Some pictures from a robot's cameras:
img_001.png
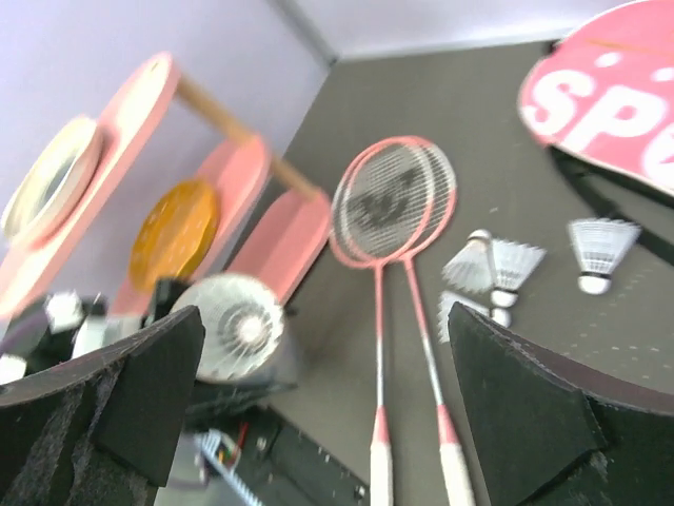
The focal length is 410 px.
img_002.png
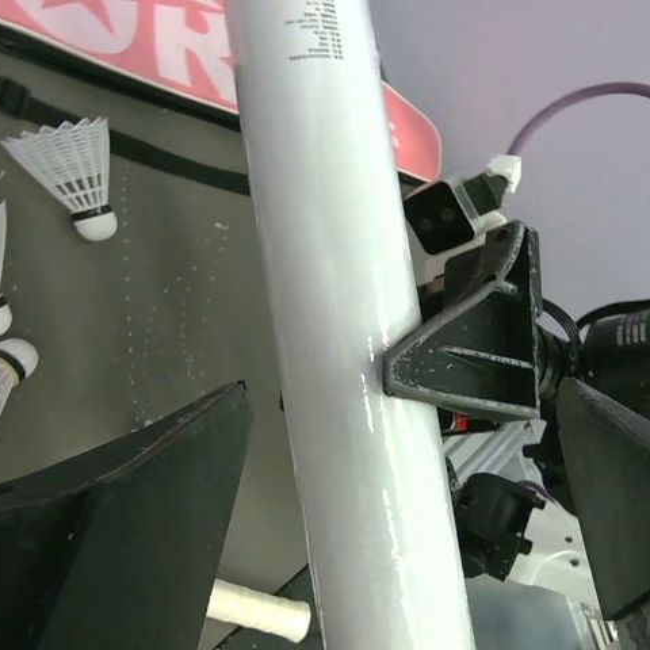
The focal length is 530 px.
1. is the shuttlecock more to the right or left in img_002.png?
left
